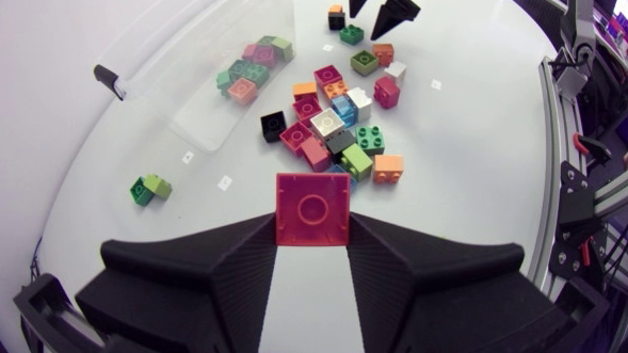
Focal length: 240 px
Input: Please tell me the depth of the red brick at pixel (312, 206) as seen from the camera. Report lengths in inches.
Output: 4.1 inches
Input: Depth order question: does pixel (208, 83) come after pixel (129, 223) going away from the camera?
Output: No
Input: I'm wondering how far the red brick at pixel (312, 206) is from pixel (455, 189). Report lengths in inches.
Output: 9.2 inches
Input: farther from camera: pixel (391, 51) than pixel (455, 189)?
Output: Yes
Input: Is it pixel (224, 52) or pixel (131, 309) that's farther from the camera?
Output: Pixel (224, 52)
